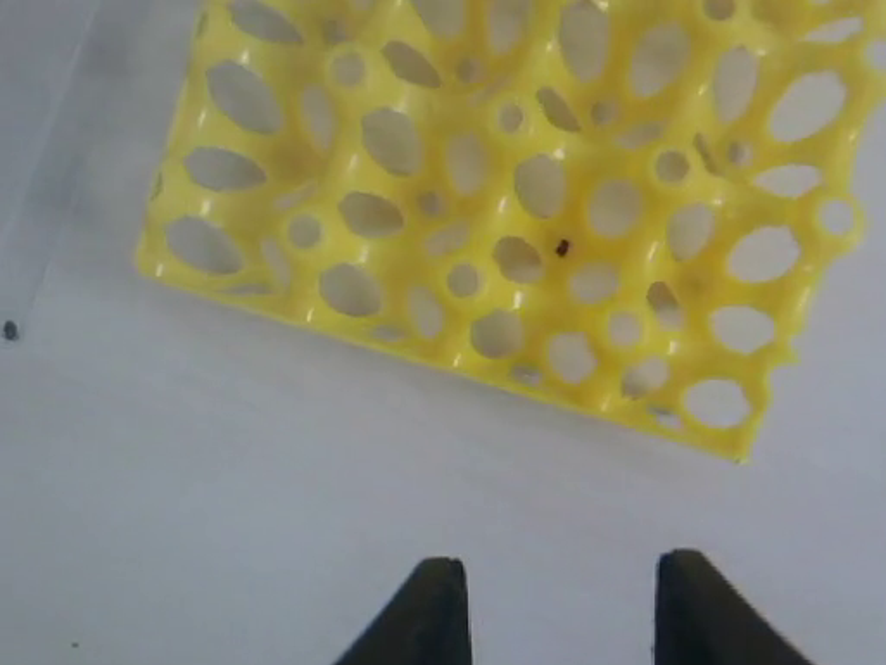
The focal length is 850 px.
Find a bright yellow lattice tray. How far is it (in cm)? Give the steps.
Location: (581, 206)
Opposite edges: (191, 62), (855, 241)
Size in pixels = √((855 − 191)² + (241 − 62)²) = 688 px
Real size ≈ 20.8 cm
Distance = focal length × real size ÷ size in pixels = 850 × 20.8 ÷ 688 = 25.7 cm
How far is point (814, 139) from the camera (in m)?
0.270
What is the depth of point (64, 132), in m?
0.296
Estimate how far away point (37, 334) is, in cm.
29.5
